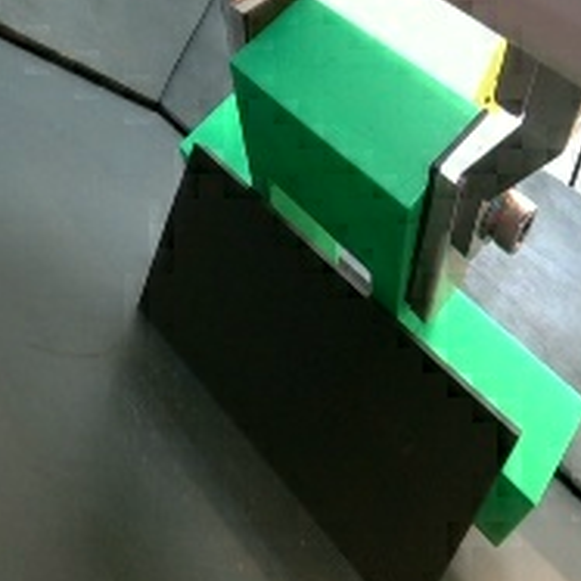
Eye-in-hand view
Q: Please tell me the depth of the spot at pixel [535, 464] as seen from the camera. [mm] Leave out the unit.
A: 181
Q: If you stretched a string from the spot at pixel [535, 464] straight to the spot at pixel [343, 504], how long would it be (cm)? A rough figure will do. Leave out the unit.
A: 9
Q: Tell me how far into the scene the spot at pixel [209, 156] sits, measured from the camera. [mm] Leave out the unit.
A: 160
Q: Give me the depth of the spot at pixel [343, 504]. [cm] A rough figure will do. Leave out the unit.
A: 13
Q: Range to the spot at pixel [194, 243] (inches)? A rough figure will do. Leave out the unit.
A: 6
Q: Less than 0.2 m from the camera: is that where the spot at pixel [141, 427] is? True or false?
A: True
